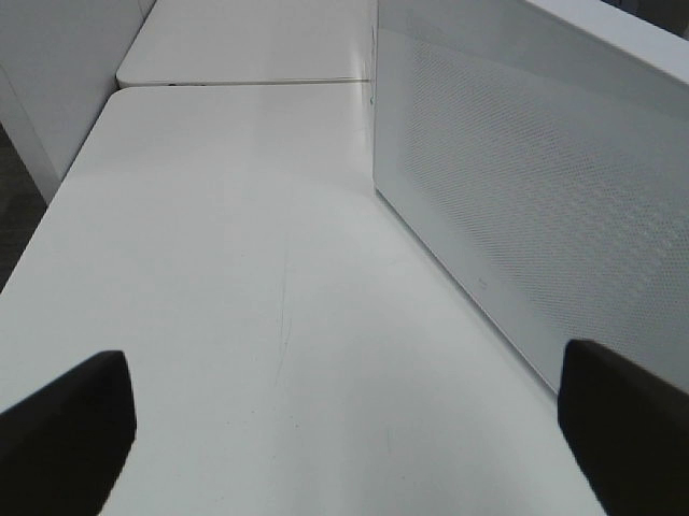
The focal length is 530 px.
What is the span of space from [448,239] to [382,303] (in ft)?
0.258

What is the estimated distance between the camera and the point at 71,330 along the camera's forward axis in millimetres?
449

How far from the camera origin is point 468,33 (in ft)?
1.071

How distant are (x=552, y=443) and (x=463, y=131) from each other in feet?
0.738

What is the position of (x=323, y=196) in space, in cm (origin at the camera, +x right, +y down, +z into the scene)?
(-2.0, -4.0, 55.0)

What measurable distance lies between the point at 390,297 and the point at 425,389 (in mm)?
88

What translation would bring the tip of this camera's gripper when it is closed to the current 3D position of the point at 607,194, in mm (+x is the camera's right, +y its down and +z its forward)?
(136, -53, 154)

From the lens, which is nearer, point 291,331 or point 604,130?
point 604,130

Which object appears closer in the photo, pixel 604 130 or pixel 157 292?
pixel 604 130

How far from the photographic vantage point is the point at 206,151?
0.608m

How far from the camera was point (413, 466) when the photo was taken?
364 millimetres

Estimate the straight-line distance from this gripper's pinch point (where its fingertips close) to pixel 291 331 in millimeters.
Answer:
326

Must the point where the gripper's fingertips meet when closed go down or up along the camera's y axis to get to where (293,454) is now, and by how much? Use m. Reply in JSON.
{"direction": "down", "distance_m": 0.122}

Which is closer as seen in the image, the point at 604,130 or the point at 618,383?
the point at 618,383

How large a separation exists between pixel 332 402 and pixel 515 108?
24.2 centimetres

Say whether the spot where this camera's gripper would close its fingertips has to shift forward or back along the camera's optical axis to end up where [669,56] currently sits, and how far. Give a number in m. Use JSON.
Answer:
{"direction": "forward", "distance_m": 0.108}

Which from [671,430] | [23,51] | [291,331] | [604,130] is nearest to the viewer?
[671,430]

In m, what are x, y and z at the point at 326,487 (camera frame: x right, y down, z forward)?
(-0.010, 0.169, 0.357)

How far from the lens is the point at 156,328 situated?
448mm

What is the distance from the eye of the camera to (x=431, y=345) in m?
0.427

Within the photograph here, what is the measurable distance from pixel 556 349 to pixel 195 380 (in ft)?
0.875

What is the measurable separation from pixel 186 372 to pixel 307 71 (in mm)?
449

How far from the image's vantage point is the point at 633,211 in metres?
0.264

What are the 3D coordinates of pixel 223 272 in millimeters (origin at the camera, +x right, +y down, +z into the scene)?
(-109, 35, 485)

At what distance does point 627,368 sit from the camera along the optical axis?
0.102m

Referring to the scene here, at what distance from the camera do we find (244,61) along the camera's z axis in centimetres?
73.6

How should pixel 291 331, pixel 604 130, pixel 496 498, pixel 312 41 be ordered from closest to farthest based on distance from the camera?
pixel 604 130 → pixel 496 498 → pixel 291 331 → pixel 312 41
